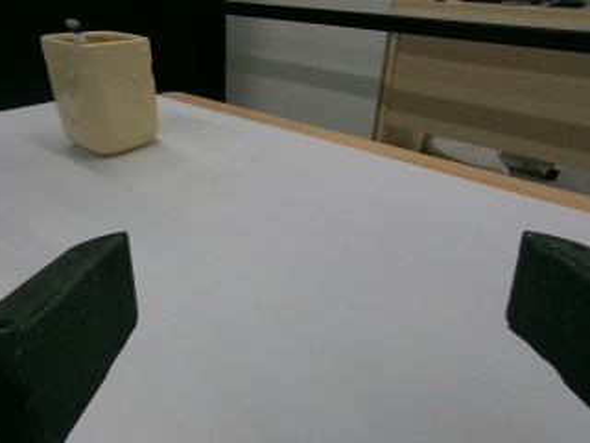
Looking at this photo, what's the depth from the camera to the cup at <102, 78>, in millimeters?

Roughly 375 mm from the viewpoint.

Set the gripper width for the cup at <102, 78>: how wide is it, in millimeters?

Probably around 100 mm.

